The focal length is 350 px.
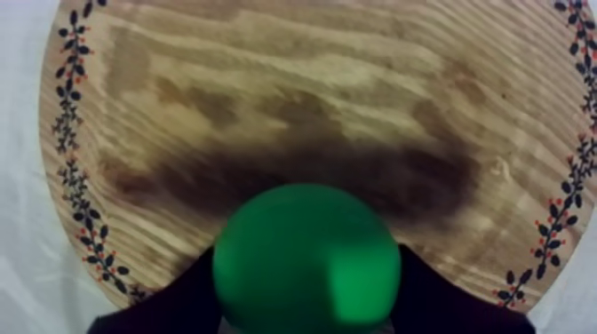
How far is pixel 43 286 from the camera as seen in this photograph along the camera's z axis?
0.194 meters

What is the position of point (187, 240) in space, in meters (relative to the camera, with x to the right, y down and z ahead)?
(-0.059, 0.037, 0.173)

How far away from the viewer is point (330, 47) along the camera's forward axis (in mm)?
155

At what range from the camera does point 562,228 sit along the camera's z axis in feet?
0.503

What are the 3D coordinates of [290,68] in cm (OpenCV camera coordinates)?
(-0.4, -4.8, 15.8)

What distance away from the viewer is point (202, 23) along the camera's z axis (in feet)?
0.518

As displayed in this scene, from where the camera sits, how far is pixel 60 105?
0.169 m

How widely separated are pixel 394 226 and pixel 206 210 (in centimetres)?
9.5

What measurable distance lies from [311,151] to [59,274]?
0.633 ft

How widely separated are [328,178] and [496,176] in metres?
0.088

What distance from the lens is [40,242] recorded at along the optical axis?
0.617ft

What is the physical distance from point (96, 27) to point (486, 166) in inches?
8.90

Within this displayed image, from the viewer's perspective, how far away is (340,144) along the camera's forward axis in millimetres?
161

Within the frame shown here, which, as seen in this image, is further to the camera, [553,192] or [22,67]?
[22,67]

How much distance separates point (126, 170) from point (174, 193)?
31mm

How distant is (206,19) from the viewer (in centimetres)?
15.7

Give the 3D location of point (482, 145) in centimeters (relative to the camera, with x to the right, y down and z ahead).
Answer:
(9.2, -1.2, 15.4)

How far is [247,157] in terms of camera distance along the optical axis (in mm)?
165

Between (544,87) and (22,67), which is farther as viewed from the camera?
(22,67)
